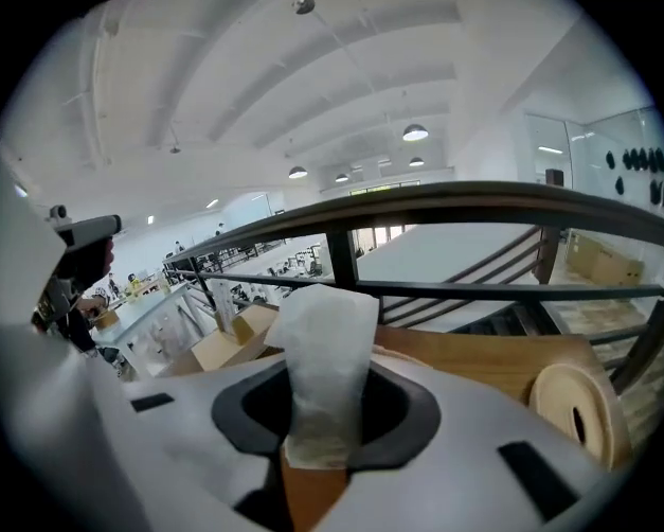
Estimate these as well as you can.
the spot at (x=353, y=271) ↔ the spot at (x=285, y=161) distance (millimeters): 5911
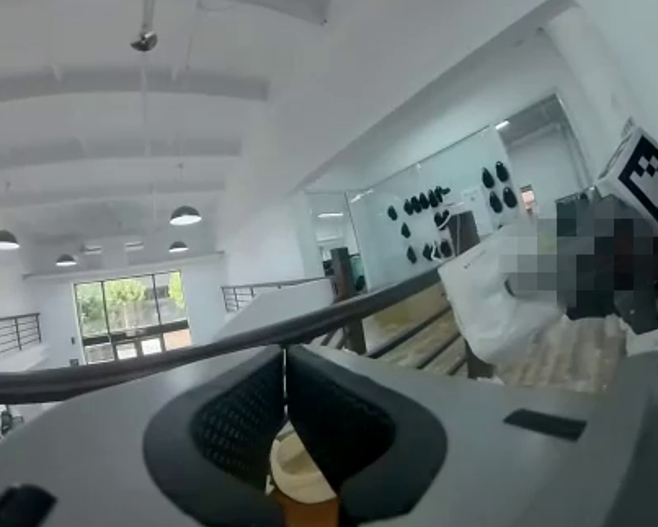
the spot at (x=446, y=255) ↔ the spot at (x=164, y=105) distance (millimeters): 4560
